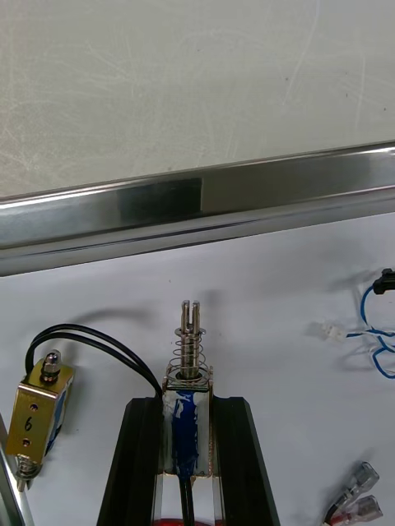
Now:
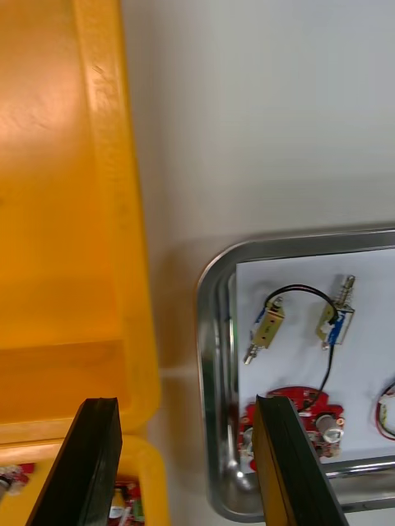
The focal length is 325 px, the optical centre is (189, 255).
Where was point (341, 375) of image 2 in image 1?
hidden
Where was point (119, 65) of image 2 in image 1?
out of view
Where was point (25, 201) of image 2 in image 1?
out of view
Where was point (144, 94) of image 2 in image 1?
out of view
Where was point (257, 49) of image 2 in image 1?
out of view
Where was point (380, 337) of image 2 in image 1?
[296, 410]
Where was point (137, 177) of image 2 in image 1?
out of view
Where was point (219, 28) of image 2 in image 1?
out of view
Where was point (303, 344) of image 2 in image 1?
hidden
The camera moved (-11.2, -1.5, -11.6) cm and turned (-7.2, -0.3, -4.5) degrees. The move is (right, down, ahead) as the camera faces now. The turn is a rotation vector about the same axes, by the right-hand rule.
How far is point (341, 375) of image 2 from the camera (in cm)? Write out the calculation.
Same point in image 1: hidden, so can't triangulate
Depth ≈ 26.5 cm
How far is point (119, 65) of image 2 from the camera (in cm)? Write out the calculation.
Same point in image 1: out of view, so can't triangulate
Depth ≈ 12.3 cm
